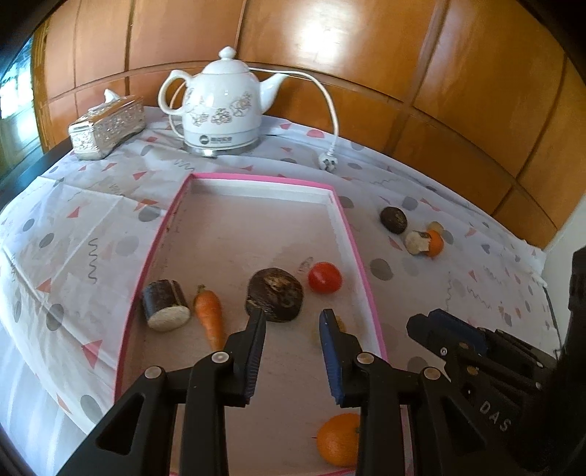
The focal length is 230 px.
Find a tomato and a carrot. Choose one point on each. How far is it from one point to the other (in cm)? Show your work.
Tomato: at (324, 276), depth ≈ 19.0 cm
Carrot: at (206, 303), depth ≈ 15.7 cm
Gap in the image plane ≈ 9.3 cm
Depth gap = 19.0 − 15.7 = 3.3 cm
Total distance = √(gap in the image plane² + depth gap²) = √(9.3² + 3.3²) = 9.9 cm
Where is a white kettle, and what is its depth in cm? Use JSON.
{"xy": [224, 100], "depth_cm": 27.6}
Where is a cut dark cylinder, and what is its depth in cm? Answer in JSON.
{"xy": [165, 308], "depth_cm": 13.2}
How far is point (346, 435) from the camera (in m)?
0.102
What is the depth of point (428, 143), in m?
0.394
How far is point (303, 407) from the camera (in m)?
0.137
